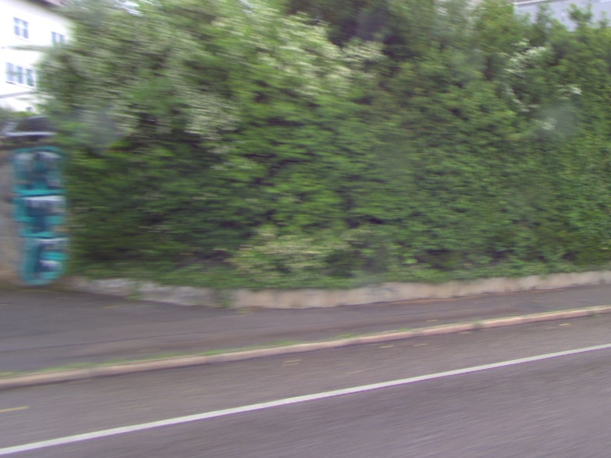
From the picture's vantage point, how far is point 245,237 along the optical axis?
8.83 meters

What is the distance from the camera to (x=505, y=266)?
412 inches

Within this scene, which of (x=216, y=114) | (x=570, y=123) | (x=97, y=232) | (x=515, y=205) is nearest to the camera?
(x=216, y=114)

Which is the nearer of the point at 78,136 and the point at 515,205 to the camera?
the point at 78,136

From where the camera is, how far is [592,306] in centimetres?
866

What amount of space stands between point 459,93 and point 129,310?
6.96 metres

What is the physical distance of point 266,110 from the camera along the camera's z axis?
865 cm

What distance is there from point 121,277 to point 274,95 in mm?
3910

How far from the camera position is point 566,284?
1111 cm

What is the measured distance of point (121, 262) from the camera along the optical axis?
921 cm

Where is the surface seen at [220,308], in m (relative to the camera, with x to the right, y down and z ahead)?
(-1.30, 1.18, 8.48)

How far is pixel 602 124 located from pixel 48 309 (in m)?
11.8

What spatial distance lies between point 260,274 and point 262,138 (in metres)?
2.09

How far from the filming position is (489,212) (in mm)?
10193

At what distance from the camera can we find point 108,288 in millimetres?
9354

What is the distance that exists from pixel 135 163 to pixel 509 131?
7.16 meters

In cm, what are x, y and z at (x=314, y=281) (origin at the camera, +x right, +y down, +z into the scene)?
(15, 82, 866)

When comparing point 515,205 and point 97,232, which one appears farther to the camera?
point 515,205

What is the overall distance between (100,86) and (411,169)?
5.39 meters

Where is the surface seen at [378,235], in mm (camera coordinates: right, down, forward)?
(1290, 108, 9195)

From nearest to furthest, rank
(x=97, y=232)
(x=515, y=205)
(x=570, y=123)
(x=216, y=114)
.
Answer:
(x=216, y=114), (x=97, y=232), (x=515, y=205), (x=570, y=123)

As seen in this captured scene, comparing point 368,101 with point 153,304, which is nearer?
point 153,304

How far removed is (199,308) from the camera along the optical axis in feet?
28.0
